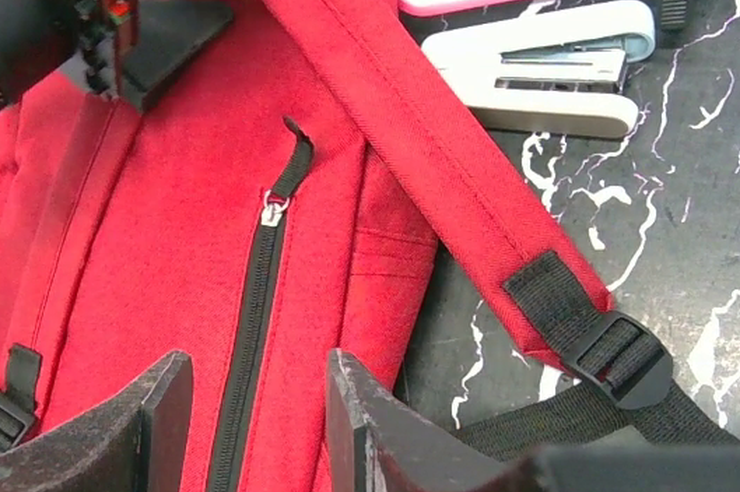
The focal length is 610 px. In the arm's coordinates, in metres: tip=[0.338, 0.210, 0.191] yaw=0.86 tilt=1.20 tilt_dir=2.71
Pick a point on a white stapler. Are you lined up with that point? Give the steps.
White stapler: pixel (536, 69)
Where the gripper would land, going straight down: (477, 399)
Error right in the picture ≈ 0.048 m
Error up in the picture ≈ 0.145 m
Picture right, in the arm's axes = (cos(yaw), sin(yaw)) = (cos(0.86), sin(0.86)) = (0.652, 0.758)
Picture up, in the arm's axes = (-sin(yaw), cos(yaw)) = (-0.758, 0.652)
Move = error right × picture right + error up × picture up = 0.048 × (0.652, 0.758) + 0.145 × (-0.758, 0.652) = (-0.079, 0.131) m
Target = tip + move = (0.338, 0.210) + (-0.079, 0.131) = (0.259, 0.341) m
Length of the move = √((-0.079)² + 0.131²) = 0.153 m
Lined up (within 0.02 m)? 0.153 ≥ 0.02, so no
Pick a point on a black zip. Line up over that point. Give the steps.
Black zip: pixel (276, 201)
Where the gripper would land, going straight down: (477, 399)
Error right in the picture ≈ -0.059 m
Error up in the picture ≈ 0.087 m
Picture right, in the arm's axes = (cos(yaw), sin(yaw)) = (cos(0.86), sin(0.86)) = (0.652, 0.758)
Picture up, in the arm's axes = (-sin(yaw), cos(yaw)) = (-0.758, 0.652)
Move = error right × picture right + error up × picture up = -0.059 × (0.652, 0.758) + 0.087 × (-0.758, 0.652) = (-0.104, 0.012) m
Target = tip + move = (0.338, 0.210) + (-0.104, 0.012) = (0.234, 0.222) m
Length of the move = √((-0.104)² + 0.012²) = 0.105 m
Lined up before the move (within 0.02 m)? 0.105 ≥ 0.02, so no
